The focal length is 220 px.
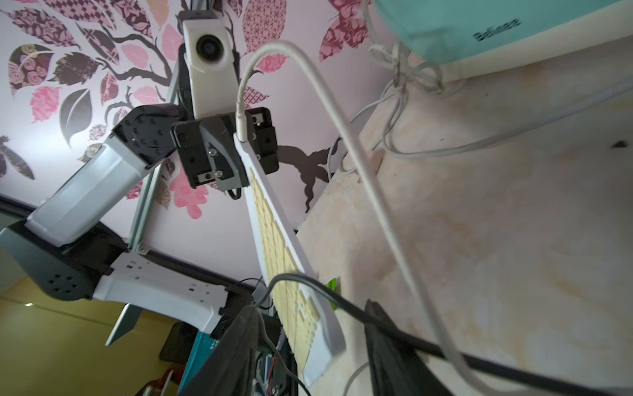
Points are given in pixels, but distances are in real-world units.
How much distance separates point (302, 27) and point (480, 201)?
507 millimetres

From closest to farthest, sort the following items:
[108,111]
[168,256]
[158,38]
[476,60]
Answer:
[476,60], [158,38], [108,111], [168,256]

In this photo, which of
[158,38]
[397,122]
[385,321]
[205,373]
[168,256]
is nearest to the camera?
[205,373]

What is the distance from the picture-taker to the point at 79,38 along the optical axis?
0.487 metres

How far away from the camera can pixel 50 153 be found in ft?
1.902

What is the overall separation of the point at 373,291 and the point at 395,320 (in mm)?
51

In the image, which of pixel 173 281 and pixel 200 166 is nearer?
pixel 200 166

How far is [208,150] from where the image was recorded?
0.213 m

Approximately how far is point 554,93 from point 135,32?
726 mm

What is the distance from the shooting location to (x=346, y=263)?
39.1 centimetres

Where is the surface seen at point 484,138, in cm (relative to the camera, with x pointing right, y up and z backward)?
(20.5, 5.7, -25.8)

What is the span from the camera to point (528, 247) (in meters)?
0.181

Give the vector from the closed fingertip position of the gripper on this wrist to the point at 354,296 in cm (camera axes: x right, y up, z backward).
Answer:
(7.0, -9.9, -24.1)

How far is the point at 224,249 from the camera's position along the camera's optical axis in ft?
2.523

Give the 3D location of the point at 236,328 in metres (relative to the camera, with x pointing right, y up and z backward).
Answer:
(-0.025, -0.046, -0.078)

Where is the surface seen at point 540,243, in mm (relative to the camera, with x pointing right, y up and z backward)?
(185, -39, -176)

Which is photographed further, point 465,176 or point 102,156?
point 102,156

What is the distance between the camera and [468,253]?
8.58 inches

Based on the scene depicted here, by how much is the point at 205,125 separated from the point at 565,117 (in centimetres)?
32.3

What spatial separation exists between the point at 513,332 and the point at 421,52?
317 millimetres

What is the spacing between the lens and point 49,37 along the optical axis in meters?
0.482

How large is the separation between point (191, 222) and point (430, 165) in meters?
0.692

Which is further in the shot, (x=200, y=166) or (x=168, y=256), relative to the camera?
(x=168, y=256)

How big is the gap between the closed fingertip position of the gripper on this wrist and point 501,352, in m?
0.178

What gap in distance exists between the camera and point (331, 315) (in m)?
0.095

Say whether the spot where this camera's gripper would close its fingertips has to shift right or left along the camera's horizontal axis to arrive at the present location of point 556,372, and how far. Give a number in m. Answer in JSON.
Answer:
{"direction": "right", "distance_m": 0.160}

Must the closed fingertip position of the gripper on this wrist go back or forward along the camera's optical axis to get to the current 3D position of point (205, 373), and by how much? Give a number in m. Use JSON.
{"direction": "back", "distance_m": 0.034}
